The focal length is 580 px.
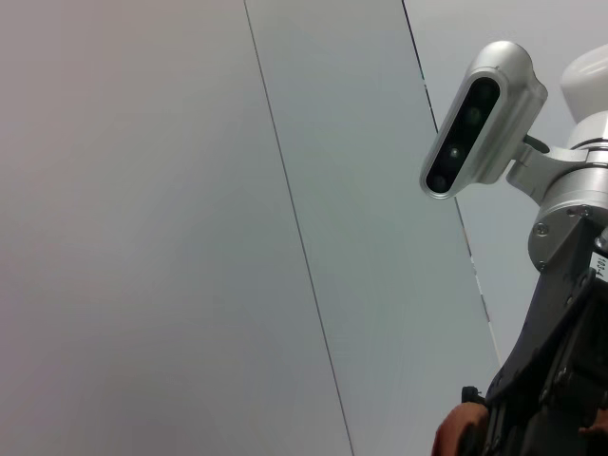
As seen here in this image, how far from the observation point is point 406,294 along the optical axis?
0.76 m

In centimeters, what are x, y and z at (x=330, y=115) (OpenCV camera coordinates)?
(4.0, -14.1, 70.9)

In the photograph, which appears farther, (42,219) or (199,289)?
(199,289)

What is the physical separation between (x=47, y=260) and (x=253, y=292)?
196 mm

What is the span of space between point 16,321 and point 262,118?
1.071 feet

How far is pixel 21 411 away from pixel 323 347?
31.0cm

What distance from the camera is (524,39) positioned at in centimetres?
82.3

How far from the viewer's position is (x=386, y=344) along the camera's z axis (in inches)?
27.37

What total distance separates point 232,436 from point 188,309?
4.46 inches

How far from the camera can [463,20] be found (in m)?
0.86

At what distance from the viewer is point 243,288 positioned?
537mm

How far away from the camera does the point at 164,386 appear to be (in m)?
0.45

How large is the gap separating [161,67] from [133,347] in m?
0.25

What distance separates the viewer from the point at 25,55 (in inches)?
16.80

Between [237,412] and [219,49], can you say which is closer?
[237,412]

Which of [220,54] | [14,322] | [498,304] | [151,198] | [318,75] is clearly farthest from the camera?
[498,304]

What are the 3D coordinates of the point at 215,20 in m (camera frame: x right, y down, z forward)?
(-0.083, -0.213, 0.590)

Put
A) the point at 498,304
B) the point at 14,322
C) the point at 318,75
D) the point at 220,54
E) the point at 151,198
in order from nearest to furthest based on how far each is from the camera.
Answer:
the point at 14,322 < the point at 151,198 < the point at 220,54 < the point at 318,75 < the point at 498,304

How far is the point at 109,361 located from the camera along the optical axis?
0.42m

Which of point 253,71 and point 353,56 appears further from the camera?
point 353,56

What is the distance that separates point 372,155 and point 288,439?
1.268 feet

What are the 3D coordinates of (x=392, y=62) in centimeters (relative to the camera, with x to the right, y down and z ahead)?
(14.1, -25.0, 86.2)

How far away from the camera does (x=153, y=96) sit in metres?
0.51
